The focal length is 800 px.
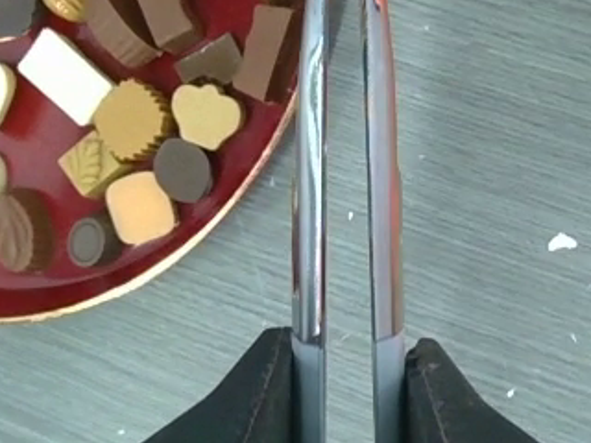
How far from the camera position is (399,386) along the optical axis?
0.130 meters

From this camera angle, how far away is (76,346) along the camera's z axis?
14.11 inches

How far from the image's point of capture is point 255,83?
30.2cm

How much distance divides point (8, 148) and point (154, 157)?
0.068 m

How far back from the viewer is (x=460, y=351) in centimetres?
31.5

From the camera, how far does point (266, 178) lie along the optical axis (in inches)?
12.95

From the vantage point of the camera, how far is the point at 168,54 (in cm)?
32.8

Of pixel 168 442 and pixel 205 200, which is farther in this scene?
pixel 205 200

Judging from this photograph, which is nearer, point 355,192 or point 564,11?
point 564,11

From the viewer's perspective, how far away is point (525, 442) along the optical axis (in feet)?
0.297

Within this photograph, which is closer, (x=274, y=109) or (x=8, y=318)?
(x=274, y=109)

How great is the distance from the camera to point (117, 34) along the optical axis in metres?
0.312

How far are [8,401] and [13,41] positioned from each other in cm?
15.9

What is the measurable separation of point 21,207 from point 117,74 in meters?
0.068

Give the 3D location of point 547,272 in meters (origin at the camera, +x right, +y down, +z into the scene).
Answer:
(0.098, 0.020, 0.303)

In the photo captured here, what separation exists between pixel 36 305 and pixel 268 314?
0.312 feet

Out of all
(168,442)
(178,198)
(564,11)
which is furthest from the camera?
(178,198)

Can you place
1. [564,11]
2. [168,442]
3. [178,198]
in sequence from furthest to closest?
[178,198], [564,11], [168,442]

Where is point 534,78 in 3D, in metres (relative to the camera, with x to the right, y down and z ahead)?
(0.091, -0.054, 0.298)

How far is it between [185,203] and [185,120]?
35 millimetres

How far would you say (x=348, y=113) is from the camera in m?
0.317

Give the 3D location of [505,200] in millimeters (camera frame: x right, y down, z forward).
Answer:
(82, -8, 305)

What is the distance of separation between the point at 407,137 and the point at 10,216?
16.5 centimetres
